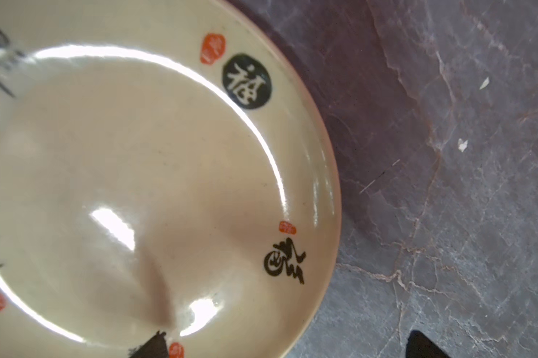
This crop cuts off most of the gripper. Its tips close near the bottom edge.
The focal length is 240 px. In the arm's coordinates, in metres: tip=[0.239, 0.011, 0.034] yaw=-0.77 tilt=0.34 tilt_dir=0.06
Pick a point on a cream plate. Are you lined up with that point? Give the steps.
Cream plate: pixel (141, 192)
Spot straight below the gripper: (278, 325)
Gap right in the image ≈ -0.049 m
Gap up in the image ≈ 0.055 m
Image right, in the arm's axes = (cos(yaw), sin(yaw)) = (cos(-0.77), sin(-0.77)) = (0.718, -0.696)
Image up, in the arm's axes = (-sin(yaw), cos(yaw)) = (0.696, 0.718)
Move = gap right × image right + gap up × image up = -0.049 × (0.718, -0.696) + 0.055 × (0.696, 0.718) = (0.003, 0.074) m
Target = tip + move = (0.239, 0.011) + (0.003, 0.074) = (0.242, 0.085) m
Length of the move = √(0.003² + 0.074²) = 0.074 m
Lined up (within 0.02 m)? 0.074 ≥ 0.02, so no
